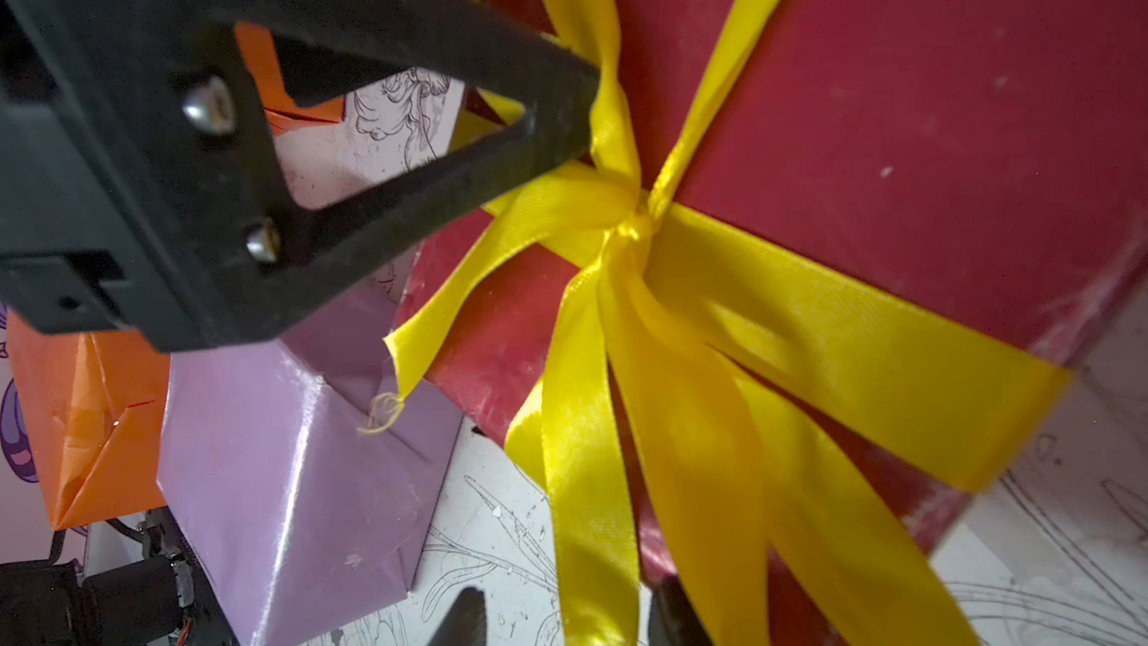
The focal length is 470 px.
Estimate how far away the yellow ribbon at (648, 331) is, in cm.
8.3
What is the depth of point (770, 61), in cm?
8.0
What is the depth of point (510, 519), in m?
0.218
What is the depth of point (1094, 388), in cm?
11.3
